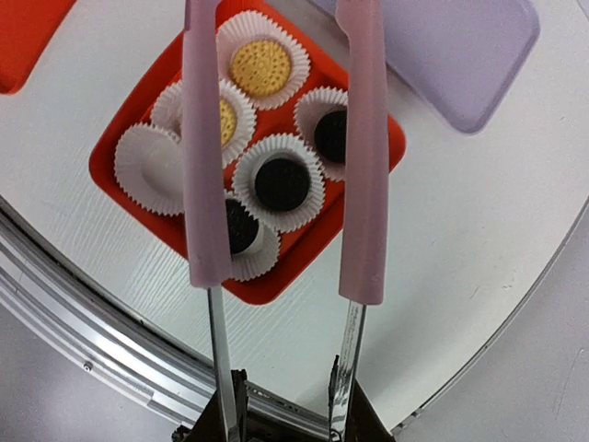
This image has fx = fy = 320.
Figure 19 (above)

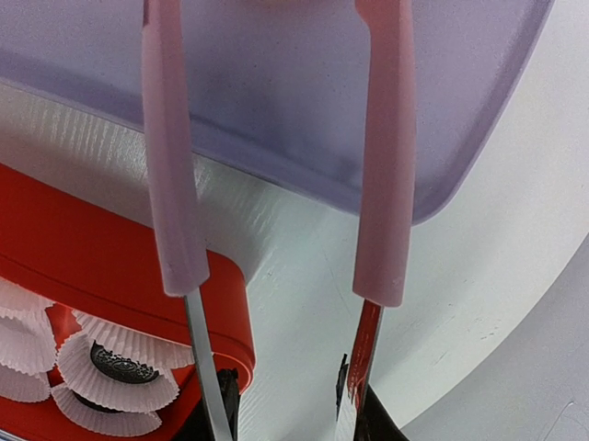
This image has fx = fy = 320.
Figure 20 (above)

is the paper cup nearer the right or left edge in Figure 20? left
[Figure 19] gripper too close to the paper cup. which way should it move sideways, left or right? right
